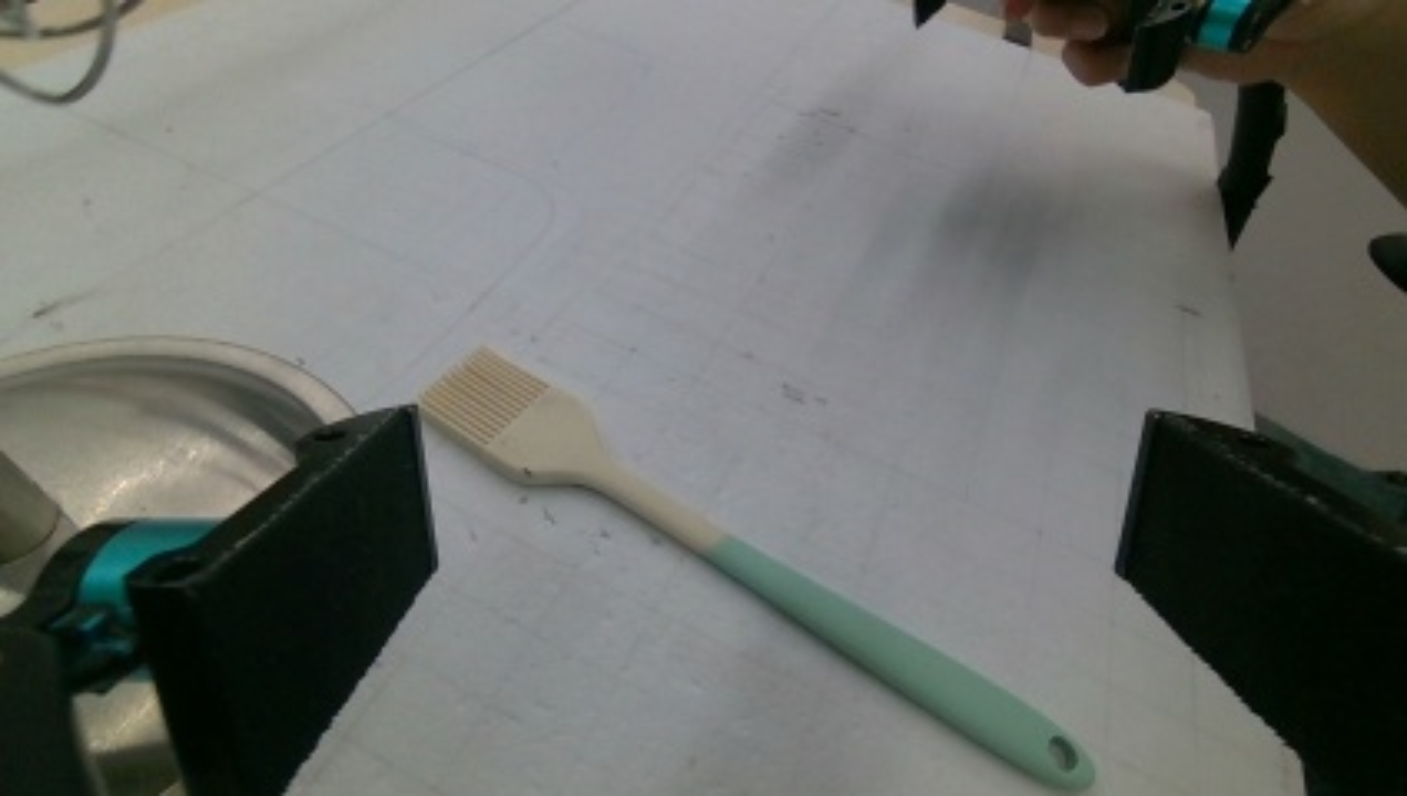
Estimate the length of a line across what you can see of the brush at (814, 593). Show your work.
Real size ≈ 19.6 cm
Edge pixels: (443, 381), (1077, 743)
Size in the image = √((1077 − 443)² + (743 − 381)²) = 730 px
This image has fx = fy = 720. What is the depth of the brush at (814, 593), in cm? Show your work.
Depth = focal length × real size ÷ size in the image = 720 × 19.6 ÷ 730 = 19.3 cm
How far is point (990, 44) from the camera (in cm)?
47.4
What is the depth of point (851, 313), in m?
0.28
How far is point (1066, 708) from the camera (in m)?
0.19
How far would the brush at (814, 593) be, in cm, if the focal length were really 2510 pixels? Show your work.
Depth = focal length × real size ÷ size in the image = 2510 × 19.6 ÷ 730 = 67.4 cm
